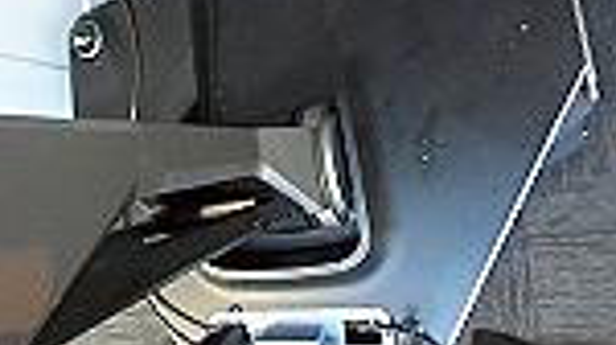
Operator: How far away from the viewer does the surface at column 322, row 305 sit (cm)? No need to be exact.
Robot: 43
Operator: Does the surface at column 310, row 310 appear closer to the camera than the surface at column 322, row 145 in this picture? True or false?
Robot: false
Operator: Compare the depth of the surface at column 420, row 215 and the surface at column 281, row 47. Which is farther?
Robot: surface at column 281, row 47
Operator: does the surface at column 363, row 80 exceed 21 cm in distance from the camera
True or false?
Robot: true
